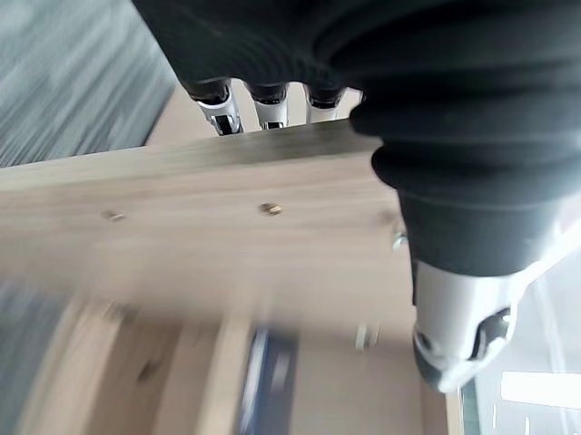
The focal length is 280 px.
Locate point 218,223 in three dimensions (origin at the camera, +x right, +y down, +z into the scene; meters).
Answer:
(-0.044, -0.006, 0.160)

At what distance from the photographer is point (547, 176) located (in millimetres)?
51

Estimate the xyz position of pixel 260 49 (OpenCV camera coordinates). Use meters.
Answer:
(-0.009, -0.046, 0.072)

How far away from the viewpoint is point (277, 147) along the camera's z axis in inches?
4.39

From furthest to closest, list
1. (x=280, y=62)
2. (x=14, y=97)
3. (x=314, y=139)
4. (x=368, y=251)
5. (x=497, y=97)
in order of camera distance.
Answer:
1. (x=14, y=97)
2. (x=368, y=251)
3. (x=314, y=139)
4. (x=280, y=62)
5. (x=497, y=97)

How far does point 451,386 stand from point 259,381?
1.879ft

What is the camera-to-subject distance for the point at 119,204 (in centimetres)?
15.3

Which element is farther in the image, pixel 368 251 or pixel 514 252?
pixel 368 251

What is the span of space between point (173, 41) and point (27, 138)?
75.1 centimetres

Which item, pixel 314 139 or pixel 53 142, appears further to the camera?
pixel 53 142

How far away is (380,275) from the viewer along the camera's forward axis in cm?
20.7

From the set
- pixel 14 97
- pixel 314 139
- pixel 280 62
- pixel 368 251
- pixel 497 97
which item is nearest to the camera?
pixel 497 97

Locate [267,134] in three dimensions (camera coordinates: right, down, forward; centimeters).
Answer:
(-1.2, -4.1, 11.6)

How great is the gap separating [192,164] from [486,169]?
0.11m

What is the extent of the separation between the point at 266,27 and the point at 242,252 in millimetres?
149

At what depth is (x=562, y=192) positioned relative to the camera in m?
0.05

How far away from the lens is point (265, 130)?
11.8 centimetres

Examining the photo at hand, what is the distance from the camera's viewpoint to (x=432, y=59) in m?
0.05

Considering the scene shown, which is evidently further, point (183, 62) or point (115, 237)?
point (115, 237)

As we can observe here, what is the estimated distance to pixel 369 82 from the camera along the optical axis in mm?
58

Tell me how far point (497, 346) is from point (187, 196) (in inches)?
5.25

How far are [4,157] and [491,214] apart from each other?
0.80 metres

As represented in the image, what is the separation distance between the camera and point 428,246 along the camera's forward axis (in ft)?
0.23
